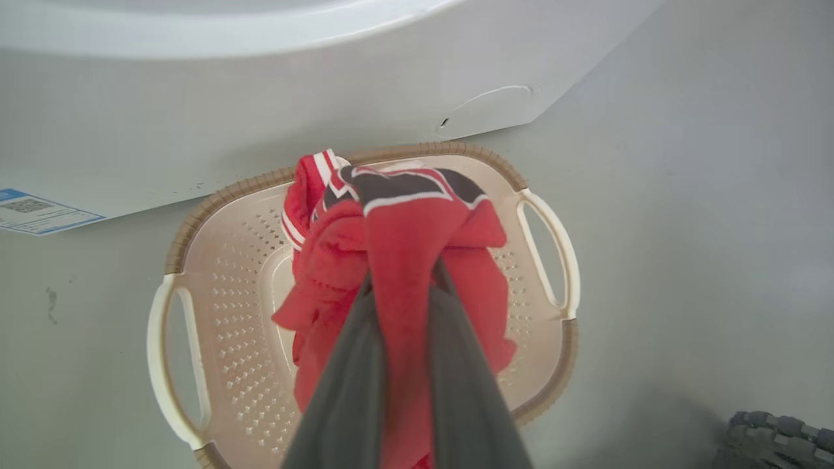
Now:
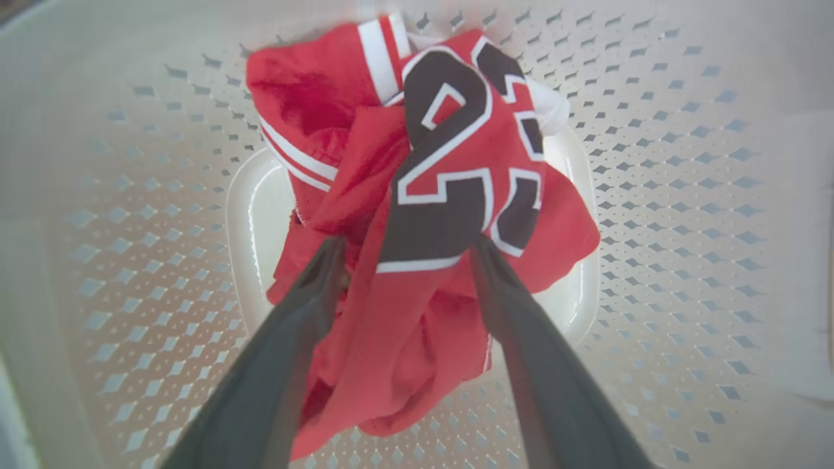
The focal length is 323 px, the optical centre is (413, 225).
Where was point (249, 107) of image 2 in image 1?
[276, 228]
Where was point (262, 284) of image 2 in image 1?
[274, 331]
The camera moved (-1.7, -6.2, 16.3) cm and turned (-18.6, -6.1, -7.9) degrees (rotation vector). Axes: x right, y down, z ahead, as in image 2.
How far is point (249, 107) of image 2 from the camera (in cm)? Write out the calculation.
In image 1: (276, 228)
Lens distortion: small
Corrected for the turn = (276, 228) rotated by (18.6, 6.1, 7.9) degrees = (317, 104)
Parallax in x = 317 − 249 = 68 px
Pixels from centre = 317 − 413 = -96 px
Depth = (focal length × move right − pixels from centre × move ahead) / parallax = (323 × (-1.7) − (-96) × 16.3) / 68 = (-549.1 − (-1564.8)) / 68 = 1015.7 / 68 = 14.9 cm
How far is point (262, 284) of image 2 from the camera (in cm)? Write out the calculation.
In image 1: (274, 331)
Lens distortion: small
Corrected for the turn = (274, 331) rotated by (18.6, 6.1, 7.9) degrees = (313, 205)
Parallax in y = 205 − 284 = -79 px
Pixels from centre = 205 − 225 = -20 px
Depth = (focal length × move down − pixels from centre × move ahead) / parallax = (323 × (-6.2) − (-20) × 16.3) / (-79) = (-2002.6 − (-326)) / (-79) = -1676.6 / (-79) = 21.2 cm
